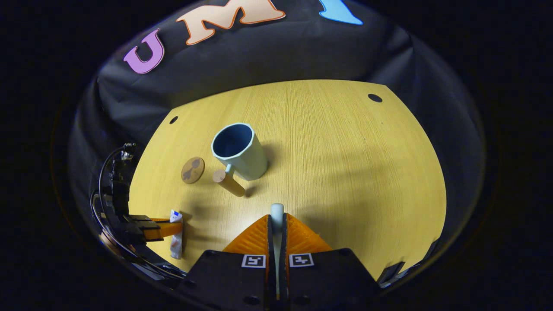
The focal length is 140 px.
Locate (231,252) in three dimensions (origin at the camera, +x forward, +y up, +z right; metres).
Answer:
(0.071, -0.072, -0.031)

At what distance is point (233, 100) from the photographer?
455 millimetres

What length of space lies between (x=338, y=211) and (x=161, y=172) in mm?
497

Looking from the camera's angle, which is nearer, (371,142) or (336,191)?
(336,191)

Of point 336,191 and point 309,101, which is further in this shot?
point 309,101

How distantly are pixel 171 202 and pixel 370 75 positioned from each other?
2.854 ft

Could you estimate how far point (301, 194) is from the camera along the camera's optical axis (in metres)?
0.24

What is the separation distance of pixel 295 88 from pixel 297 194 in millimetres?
402

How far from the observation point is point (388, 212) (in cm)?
17.9

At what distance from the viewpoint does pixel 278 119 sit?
35.3 cm

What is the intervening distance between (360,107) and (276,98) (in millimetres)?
263

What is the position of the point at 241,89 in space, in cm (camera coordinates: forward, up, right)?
(49.9, 32.9, -14.8)

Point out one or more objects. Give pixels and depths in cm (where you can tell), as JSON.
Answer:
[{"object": "tube", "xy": [176, 248]}, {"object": "dark printed motif", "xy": [195, 163], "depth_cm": 32.2}, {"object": "wooden peg handle", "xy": [231, 184], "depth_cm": 19.3}, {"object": "slim white toothbrush", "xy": [277, 214], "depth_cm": 13.6}, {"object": "round yellow wood-grain desktop", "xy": [345, 172], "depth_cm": 24.3}]

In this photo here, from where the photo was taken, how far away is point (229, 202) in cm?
25.4

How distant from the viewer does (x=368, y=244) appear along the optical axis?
0.518 ft

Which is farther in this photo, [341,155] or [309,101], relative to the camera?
[309,101]

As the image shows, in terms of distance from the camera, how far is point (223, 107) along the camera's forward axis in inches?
17.41

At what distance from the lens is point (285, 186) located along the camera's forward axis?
25.2 cm
